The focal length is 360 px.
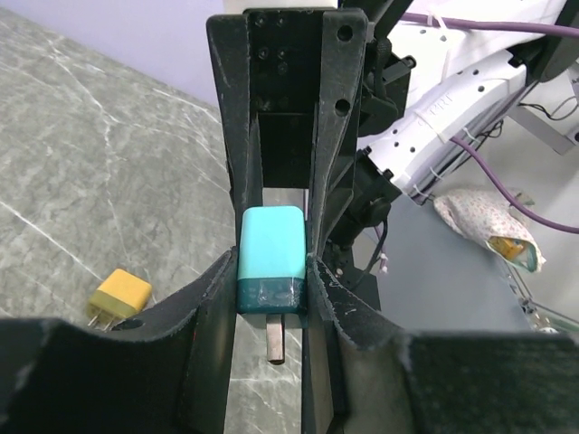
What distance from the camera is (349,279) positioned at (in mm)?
513

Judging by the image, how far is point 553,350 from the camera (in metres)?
0.033

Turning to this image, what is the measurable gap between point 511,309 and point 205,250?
2.050 feet

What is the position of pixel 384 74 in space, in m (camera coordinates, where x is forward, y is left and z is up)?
(0.299, -0.082, 0.123)

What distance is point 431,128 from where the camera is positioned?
43.1 cm

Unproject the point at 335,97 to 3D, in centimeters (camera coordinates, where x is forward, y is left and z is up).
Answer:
(16.5, -2.2, 5.7)

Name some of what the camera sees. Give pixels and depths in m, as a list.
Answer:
- patterned cloth bag [488, 221]: 0.733 m
- yellow plug [118, 296]: 0.319 m

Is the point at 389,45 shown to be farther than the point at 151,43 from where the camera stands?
No

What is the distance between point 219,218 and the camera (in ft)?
1.604

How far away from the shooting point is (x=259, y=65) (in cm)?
17.2

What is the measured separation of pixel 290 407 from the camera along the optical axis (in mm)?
353

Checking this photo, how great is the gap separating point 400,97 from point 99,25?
59.2 cm

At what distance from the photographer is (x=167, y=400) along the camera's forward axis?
5.8cm

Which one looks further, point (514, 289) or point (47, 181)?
point (514, 289)

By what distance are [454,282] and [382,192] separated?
12.85 inches

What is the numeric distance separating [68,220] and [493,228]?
0.746m

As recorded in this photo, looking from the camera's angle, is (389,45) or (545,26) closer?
(389,45)

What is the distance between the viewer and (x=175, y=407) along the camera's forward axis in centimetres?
6.2
